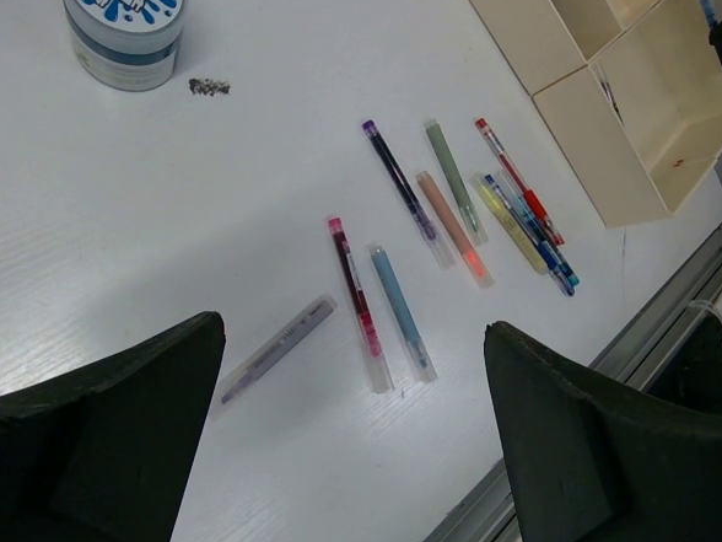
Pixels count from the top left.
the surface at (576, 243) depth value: 49.2cm.
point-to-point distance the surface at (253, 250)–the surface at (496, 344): 24.6cm.
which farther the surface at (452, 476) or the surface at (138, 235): The surface at (452, 476).
